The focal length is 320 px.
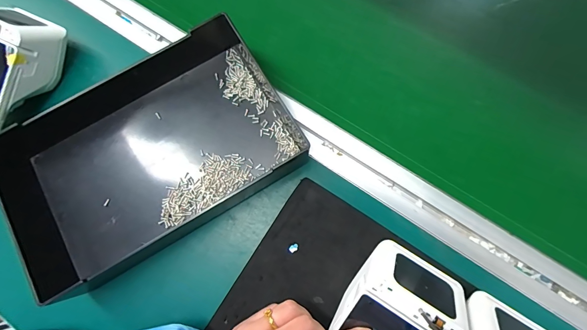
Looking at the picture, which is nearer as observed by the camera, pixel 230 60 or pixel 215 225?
pixel 215 225

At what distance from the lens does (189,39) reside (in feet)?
1.029

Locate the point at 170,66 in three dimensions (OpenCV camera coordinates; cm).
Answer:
(-12.6, -10.2, 32.7)

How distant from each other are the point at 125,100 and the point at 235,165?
0.452ft

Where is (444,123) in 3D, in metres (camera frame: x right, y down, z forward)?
(0.160, -0.045, 0.343)

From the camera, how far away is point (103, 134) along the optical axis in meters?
0.337

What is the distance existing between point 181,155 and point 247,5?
0.197m

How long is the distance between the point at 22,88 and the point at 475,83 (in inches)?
18.63

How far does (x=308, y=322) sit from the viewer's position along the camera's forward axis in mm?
242

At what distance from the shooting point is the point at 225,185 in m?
0.316

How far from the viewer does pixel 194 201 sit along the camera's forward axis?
1.035ft

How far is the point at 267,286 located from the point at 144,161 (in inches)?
6.92

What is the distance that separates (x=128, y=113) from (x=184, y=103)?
6.3 centimetres

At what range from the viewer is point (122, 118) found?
341 mm

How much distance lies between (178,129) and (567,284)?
1.314 feet

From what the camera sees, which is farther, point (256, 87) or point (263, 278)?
point (256, 87)

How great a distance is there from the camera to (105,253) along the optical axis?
1.006 feet

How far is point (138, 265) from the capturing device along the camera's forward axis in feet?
1.015

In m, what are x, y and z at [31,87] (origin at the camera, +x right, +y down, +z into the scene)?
(-0.275, -0.081, 0.332)

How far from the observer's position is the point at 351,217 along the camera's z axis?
30.6 centimetres
